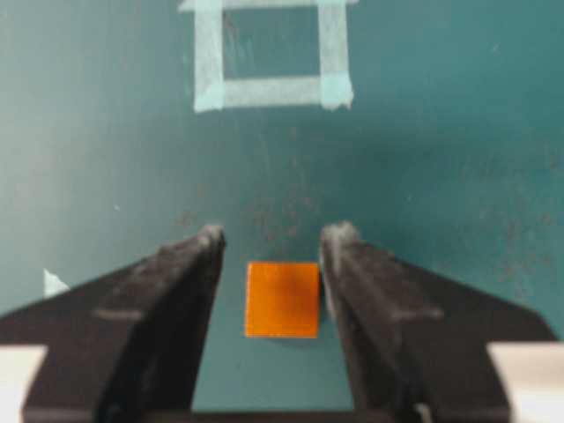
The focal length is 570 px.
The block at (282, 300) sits 19.3 cm from the camera.
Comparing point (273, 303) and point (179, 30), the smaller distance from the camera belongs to point (273, 303).
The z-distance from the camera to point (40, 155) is 23.0 cm.
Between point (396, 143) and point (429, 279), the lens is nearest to point (429, 279).
